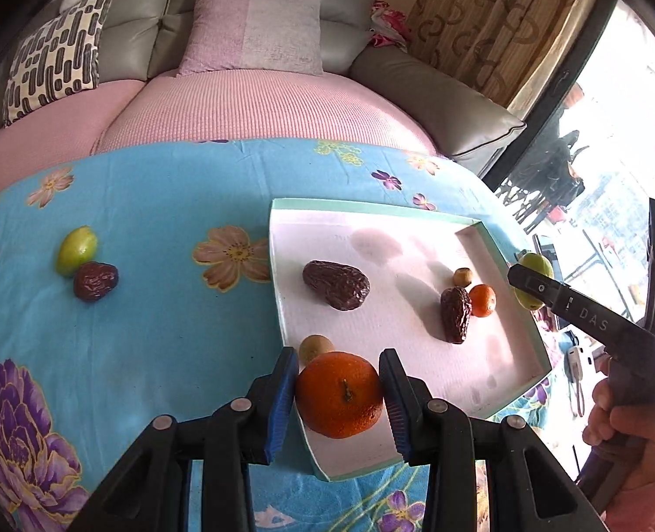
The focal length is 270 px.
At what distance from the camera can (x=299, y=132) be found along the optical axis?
0.418 meters

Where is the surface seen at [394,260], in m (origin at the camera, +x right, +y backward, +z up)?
(0.070, -0.276, 0.007)

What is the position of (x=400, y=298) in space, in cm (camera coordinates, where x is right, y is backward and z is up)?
(7.0, -24.9, -3.1)

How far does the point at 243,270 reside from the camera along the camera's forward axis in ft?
0.736

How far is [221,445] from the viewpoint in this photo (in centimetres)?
5.5

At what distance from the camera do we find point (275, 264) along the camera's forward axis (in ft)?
0.761

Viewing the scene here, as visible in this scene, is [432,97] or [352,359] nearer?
[352,359]

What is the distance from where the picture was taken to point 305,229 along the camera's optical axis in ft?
0.868

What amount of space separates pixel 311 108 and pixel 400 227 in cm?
32.2

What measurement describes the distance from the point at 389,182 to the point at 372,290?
0.662 ft

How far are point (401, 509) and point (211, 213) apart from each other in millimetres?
314

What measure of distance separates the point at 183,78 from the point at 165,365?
66.0cm

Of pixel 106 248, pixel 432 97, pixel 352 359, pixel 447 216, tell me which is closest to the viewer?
pixel 352 359

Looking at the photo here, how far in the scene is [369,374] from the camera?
102mm

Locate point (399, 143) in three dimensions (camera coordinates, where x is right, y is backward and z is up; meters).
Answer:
(0.148, -0.507, 0.258)

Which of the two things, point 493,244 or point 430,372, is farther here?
point 493,244

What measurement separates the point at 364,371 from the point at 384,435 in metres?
0.112

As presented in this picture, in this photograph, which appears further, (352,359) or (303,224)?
(303,224)

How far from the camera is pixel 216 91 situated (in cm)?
42.7

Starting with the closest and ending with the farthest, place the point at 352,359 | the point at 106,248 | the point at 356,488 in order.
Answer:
1. the point at 352,359
2. the point at 356,488
3. the point at 106,248

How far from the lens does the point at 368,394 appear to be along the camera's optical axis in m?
0.097

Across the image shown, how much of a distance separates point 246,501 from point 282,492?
13.1 centimetres

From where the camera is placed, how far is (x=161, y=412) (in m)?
0.136
